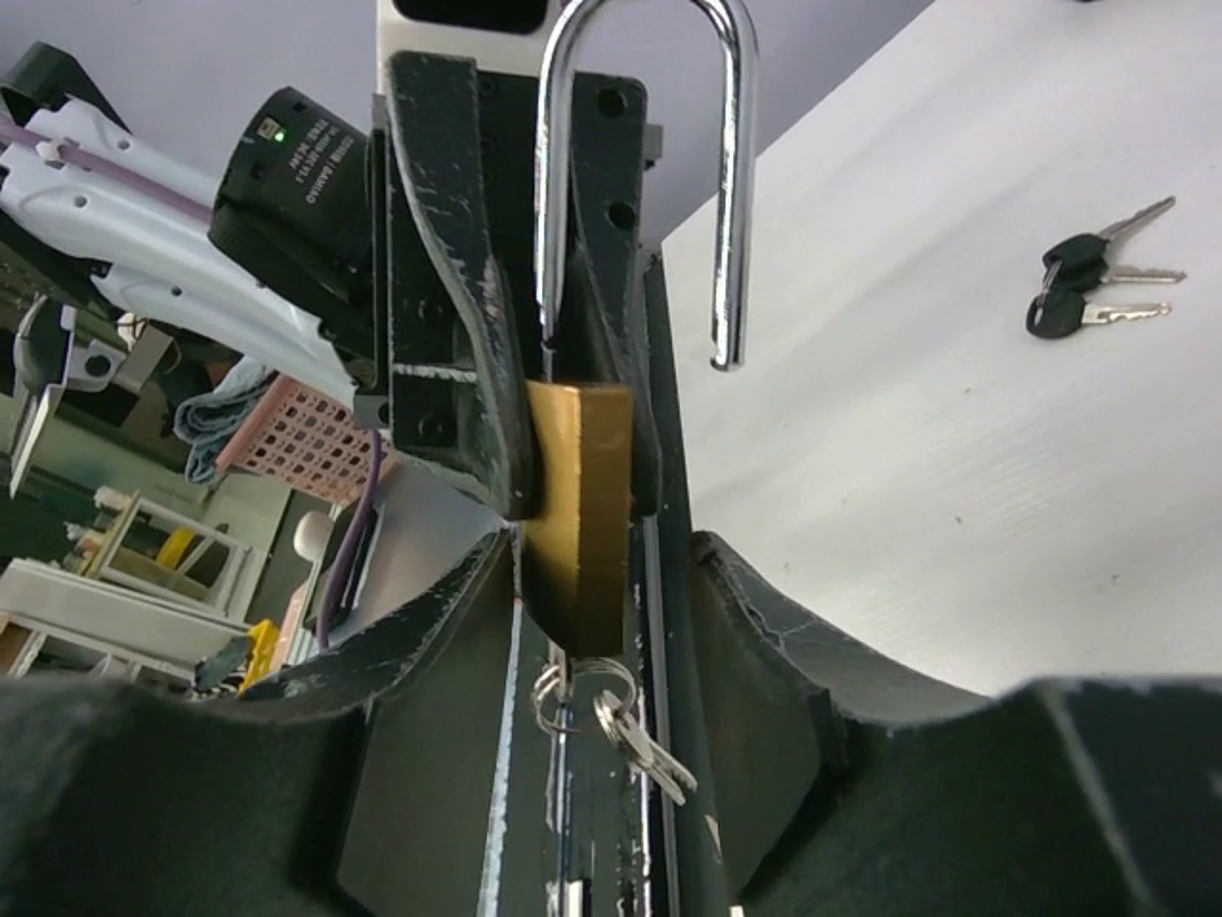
Okay, and how long is the brass padlock at (575, 545)? Tell me briefly. Estimated 4cm.
How far apart, point to point, are the brass padlock at (575, 545) and the key at (1058, 314)? Tell me briefly. About 30cm, straight-line.
